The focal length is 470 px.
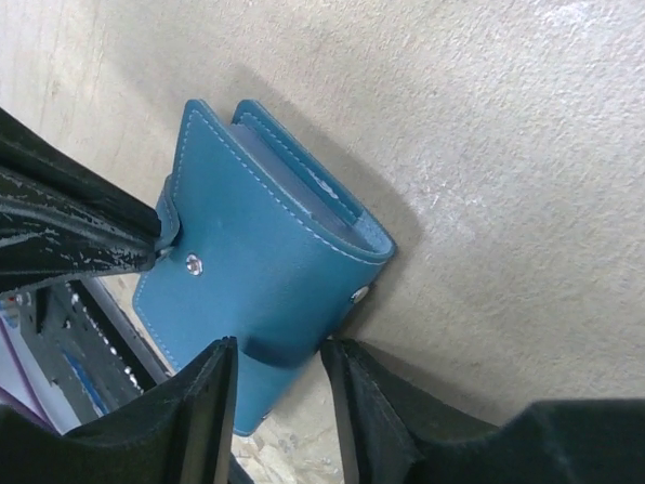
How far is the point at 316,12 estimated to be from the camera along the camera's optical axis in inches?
5.22

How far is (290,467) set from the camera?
0.632 ft

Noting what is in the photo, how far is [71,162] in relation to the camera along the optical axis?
0.13 m

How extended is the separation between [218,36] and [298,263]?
0.09 metres

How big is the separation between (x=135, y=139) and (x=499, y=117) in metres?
0.16

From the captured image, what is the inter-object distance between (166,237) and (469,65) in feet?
0.34

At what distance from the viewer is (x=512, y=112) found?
0.11 metres

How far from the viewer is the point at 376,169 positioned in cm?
13.2

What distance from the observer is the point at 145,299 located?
0.18 m

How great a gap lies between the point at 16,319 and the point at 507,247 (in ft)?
1.47

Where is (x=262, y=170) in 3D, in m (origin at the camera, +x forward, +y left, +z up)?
(0.130, 0.017, 0.020)

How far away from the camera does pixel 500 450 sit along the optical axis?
0.04 meters

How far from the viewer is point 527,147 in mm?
106

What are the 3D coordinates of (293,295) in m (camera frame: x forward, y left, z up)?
(0.134, 0.008, -0.015)

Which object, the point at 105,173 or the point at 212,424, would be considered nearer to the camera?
the point at 212,424

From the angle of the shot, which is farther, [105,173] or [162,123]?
[105,173]

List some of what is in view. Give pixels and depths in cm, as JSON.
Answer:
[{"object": "card holder", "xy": [267, 252], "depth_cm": 13.4}]

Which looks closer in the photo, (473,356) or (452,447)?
(452,447)
